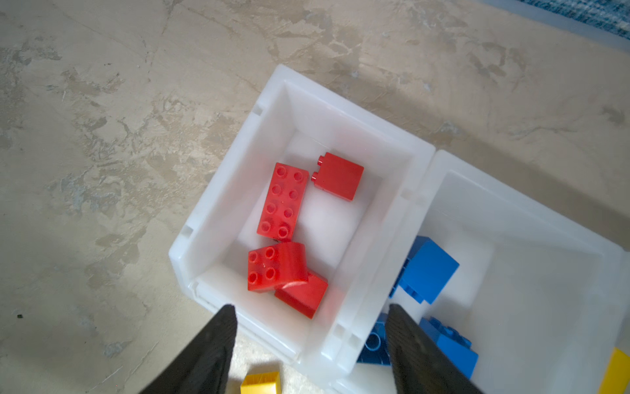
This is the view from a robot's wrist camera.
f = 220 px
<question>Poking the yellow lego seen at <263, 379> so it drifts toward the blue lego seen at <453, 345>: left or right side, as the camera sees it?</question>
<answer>Left.</answer>
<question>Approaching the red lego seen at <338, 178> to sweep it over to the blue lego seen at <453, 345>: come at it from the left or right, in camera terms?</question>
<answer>Left.</answer>
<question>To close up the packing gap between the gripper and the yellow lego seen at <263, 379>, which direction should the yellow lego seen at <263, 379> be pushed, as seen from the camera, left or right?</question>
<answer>Right.</answer>
